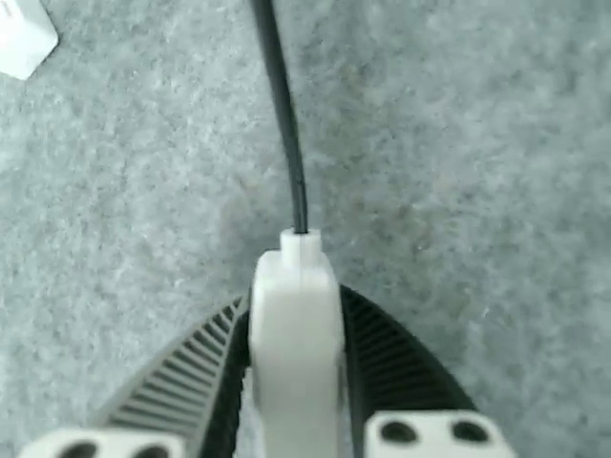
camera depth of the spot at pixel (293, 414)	10.8 cm
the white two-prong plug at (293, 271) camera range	11.0 cm
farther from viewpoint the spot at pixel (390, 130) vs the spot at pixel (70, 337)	the spot at pixel (70, 337)
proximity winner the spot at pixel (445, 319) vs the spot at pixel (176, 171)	the spot at pixel (445, 319)
